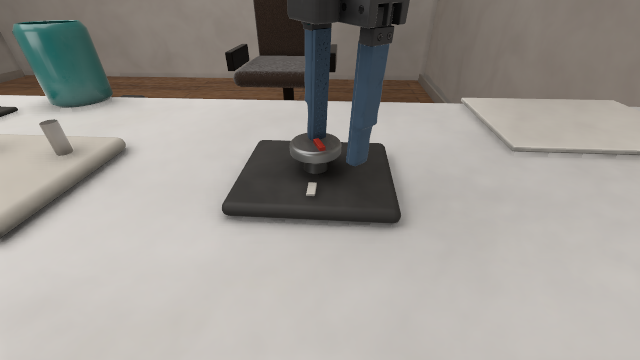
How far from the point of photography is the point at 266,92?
10.216 ft

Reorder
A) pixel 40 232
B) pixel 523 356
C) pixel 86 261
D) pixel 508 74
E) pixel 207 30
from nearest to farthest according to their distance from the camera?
pixel 523 356
pixel 86 261
pixel 40 232
pixel 508 74
pixel 207 30

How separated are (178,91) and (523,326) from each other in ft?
11.78

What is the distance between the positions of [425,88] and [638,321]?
3270 millimetres

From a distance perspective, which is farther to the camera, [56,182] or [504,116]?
[504,116]

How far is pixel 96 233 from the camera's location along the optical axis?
0.805 feet

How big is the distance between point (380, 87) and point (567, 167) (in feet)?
0.89

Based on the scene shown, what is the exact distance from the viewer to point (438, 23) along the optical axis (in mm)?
2981

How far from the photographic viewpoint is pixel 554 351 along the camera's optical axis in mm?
163

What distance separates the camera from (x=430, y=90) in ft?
9.63

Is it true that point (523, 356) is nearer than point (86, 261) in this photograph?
Yes

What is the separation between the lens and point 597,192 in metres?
0.29

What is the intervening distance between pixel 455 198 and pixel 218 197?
0.768ft

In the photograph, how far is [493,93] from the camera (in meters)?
1.84

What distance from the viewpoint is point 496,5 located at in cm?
184.2

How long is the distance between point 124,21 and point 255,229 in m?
4.30

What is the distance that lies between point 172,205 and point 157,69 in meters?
4.15

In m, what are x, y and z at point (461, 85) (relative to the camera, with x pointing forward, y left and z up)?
(2.341, -1.148, 0.767)

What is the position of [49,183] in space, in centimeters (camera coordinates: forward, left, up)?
(28.0, 26.2, -0.3)

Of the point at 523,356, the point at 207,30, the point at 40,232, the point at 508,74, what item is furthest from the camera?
the point at 207,30

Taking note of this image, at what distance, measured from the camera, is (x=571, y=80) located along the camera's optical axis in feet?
3.98

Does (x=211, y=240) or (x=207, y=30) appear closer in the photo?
(x=211, y=240)

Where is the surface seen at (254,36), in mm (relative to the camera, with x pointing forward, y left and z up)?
(3365, 764, 1673)
